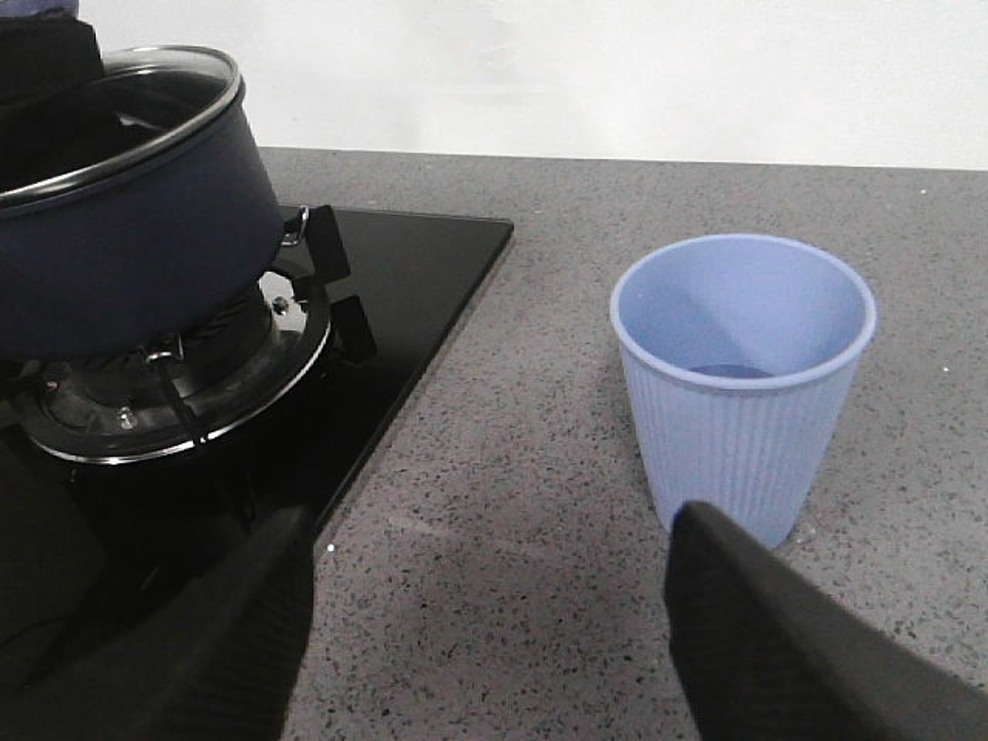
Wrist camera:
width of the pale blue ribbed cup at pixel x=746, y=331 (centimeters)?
7.5 centimeters
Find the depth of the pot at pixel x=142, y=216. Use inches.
12.5 inches
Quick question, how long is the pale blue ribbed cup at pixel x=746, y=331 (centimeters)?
11.5 centimeters
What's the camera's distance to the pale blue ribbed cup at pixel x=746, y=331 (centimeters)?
29.5 centimeters
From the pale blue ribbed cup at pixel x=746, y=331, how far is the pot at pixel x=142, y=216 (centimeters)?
25.0 centimeters
